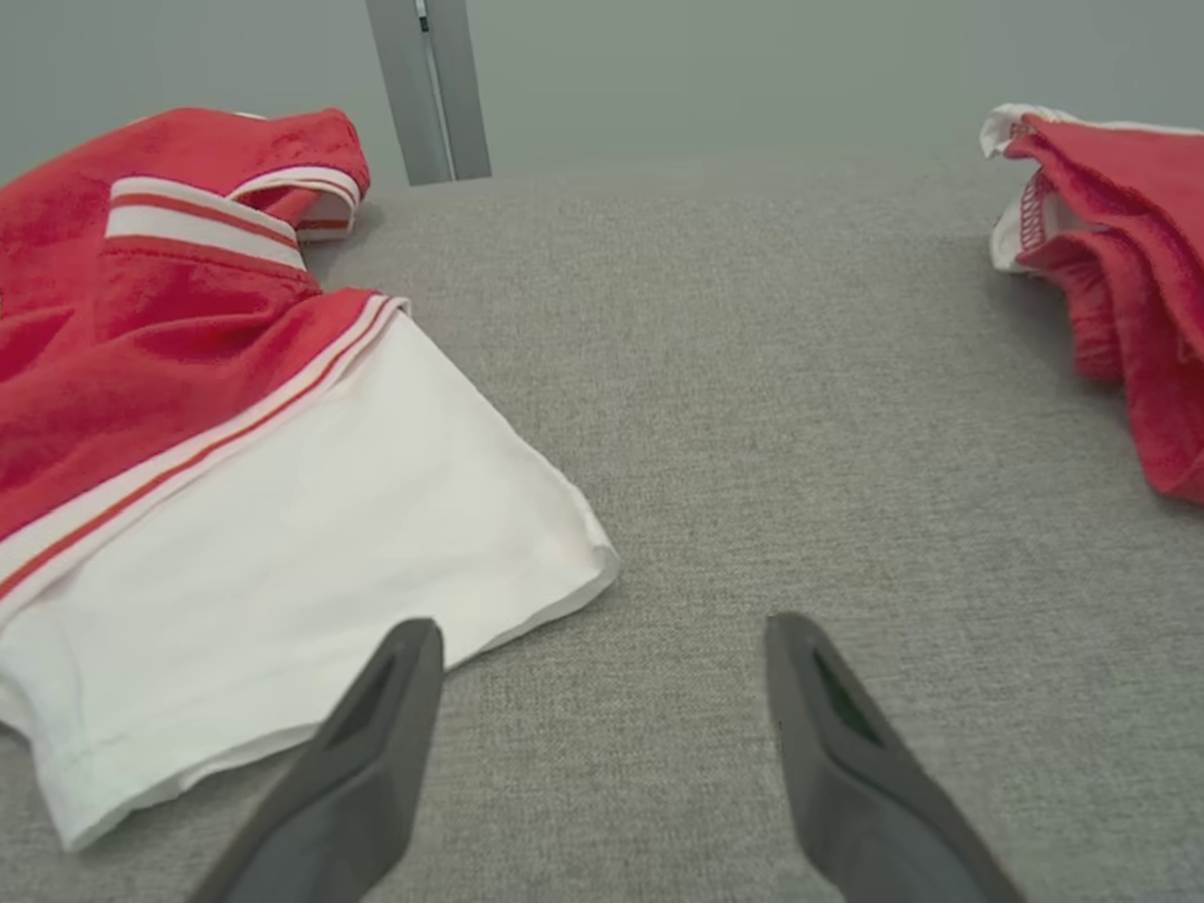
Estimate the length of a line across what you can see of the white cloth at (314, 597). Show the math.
True span ≈ 12.7 cm
Opposite edges: (47, 805), (519, 438)
Apparent span = √((519 - 47)² + (805 - 438)²) = 598 px
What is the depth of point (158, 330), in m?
0.221
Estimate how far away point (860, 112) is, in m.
0.670
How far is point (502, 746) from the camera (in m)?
0.161
